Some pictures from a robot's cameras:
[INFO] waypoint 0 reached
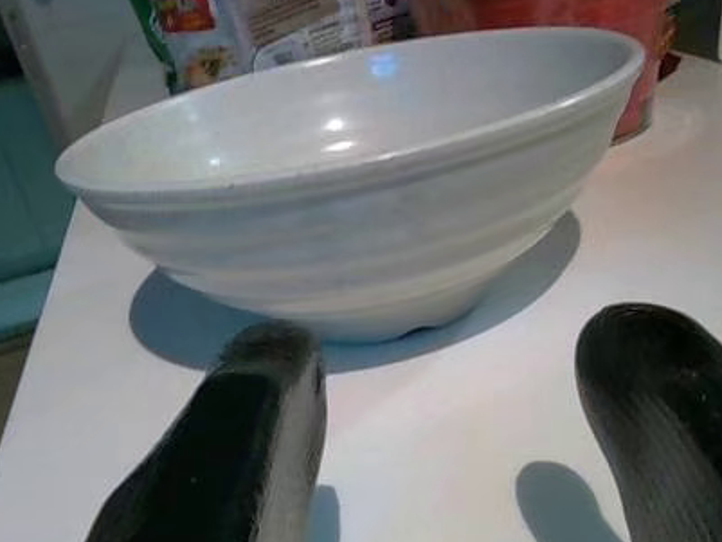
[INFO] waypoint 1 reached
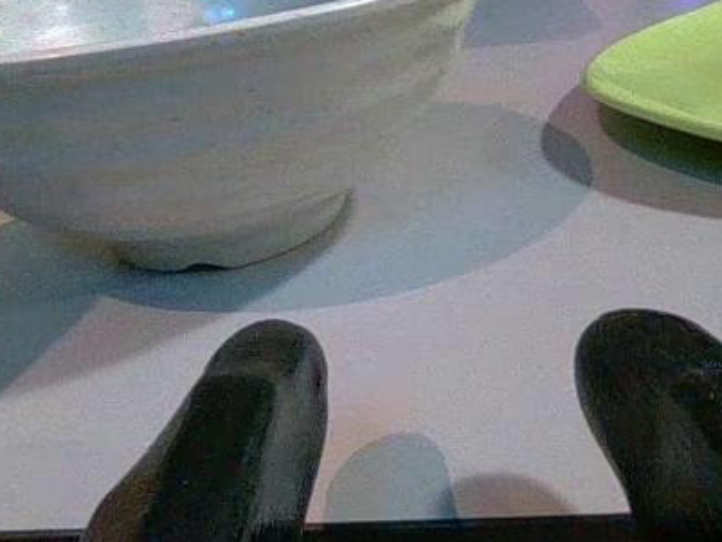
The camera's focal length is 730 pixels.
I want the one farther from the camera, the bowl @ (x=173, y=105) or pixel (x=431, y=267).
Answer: Pixel (x=431, y=267).
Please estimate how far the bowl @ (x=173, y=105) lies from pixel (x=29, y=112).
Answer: About 24 mm.
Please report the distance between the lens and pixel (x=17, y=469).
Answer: About 140 mm.
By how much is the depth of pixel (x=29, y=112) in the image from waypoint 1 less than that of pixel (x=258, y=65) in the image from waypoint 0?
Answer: 230 mm.
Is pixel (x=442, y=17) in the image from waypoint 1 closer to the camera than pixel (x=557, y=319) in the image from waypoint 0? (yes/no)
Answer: Yes.
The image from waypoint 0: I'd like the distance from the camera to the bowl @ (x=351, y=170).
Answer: About 137 mm.
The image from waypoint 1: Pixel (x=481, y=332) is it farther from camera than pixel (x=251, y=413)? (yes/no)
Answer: Yes.
